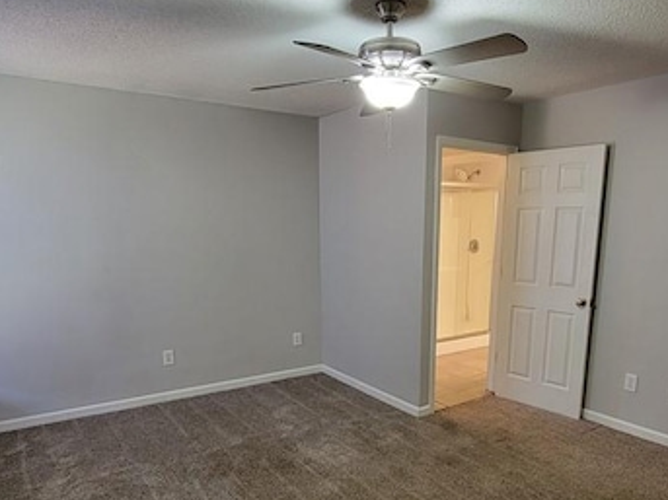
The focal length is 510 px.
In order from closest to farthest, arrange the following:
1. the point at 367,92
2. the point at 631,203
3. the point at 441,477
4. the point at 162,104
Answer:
1. the point at 367,92
2. the point at 441,477
3. the point at 631,203
4. the point at 162,104

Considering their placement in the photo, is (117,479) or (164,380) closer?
(117,479)

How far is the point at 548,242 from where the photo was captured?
3.69 meters

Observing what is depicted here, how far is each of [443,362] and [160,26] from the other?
386 centimetres

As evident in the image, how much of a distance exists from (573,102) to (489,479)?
2.61m

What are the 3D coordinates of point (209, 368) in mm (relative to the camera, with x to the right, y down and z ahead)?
(-1028, 1017, 4240)

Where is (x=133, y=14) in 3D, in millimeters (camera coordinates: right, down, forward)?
(-854, -993, 2409)

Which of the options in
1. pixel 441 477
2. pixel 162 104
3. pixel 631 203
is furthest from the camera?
pixel 162 104

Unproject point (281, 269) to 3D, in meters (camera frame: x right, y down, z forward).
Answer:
(-0.45, 0.20, 4.54)

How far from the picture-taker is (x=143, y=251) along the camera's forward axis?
3939 mm

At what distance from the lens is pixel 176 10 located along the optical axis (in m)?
2.35

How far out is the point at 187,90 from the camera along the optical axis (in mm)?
3756

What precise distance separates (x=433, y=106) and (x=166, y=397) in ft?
9.76

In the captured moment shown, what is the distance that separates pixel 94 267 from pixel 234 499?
2036 mm

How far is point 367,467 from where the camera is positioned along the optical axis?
288cm

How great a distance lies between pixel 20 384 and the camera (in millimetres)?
3553

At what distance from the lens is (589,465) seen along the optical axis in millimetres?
2819

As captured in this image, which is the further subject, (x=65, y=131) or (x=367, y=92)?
(x=65, y=131)

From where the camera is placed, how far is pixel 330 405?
390 cm

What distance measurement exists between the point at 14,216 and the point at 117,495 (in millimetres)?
1955

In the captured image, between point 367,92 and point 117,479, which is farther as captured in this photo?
point 117,479

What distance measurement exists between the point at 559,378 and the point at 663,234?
1230 millimetres

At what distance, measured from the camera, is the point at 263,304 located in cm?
447
